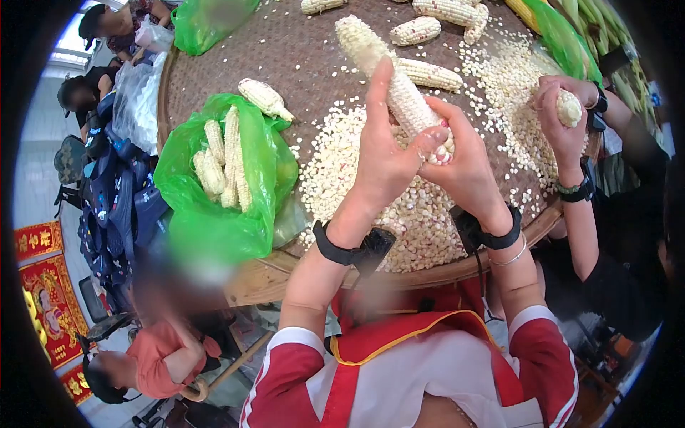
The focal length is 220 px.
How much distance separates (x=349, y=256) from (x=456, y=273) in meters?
0.193

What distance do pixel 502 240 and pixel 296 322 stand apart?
0.922ft

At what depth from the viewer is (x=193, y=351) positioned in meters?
0.537

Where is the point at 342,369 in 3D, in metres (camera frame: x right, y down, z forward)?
(-0.006, 0.178, 0.198)

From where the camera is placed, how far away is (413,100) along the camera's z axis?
0.566ft

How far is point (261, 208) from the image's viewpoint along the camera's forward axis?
1.007 feet

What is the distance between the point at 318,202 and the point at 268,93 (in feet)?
0.770

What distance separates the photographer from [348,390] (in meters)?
0.167

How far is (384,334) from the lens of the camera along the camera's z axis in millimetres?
250

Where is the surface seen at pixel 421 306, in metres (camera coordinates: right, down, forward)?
(0.127, 0.165, 0.335)

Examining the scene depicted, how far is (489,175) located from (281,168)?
0.997 ft

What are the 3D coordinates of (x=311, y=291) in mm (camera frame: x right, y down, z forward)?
(-48, 106, 270)

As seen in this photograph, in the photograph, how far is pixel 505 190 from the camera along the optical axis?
1.050 ft

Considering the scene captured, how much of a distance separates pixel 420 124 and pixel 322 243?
6.64 inches

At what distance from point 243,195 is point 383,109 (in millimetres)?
286

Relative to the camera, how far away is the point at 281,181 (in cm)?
36.6

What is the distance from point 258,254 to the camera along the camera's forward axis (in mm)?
302

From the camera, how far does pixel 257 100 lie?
0.358 m
